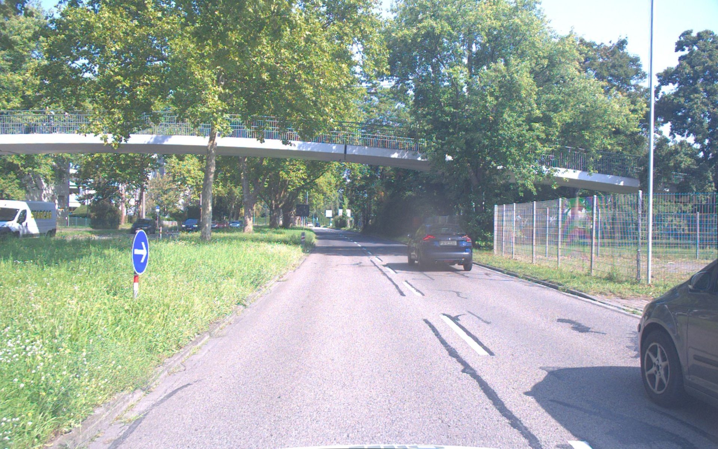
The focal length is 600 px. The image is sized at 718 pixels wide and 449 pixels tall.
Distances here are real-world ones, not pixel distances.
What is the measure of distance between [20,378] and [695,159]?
3265 centimetres

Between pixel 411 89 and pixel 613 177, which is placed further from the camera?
pixel 613 177

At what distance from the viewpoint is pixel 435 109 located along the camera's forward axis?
30.0 meters

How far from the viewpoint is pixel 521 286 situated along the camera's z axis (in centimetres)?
1536

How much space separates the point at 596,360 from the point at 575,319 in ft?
10.2

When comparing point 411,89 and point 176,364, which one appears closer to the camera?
point 176,364

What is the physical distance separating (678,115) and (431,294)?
26706 mm

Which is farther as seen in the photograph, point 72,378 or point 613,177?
point 613,177

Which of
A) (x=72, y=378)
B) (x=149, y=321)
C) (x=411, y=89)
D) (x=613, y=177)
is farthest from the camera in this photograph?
(x=613, y=177)

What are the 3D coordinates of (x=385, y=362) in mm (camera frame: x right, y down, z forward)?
(228, 1502, 6703)

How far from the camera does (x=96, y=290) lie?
27.8 feet

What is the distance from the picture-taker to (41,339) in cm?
562

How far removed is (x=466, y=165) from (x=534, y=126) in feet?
11.6

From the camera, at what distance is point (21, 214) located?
34.8 meters

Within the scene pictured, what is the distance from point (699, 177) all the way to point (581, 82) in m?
10.4

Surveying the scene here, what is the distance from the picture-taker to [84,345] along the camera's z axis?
5.59m

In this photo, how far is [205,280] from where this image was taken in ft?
38.2

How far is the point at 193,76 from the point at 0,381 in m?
15.0

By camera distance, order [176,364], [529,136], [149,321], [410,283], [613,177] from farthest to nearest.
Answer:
[613,177] > [529,136] > [410,283] > [149,321] > [176,364]

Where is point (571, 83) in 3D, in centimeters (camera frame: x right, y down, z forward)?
(935, -593, 2733)

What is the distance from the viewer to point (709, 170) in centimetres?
3128

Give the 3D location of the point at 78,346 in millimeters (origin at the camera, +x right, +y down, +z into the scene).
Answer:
(-2639, 1101, 5569)

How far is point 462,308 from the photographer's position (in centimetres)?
1122
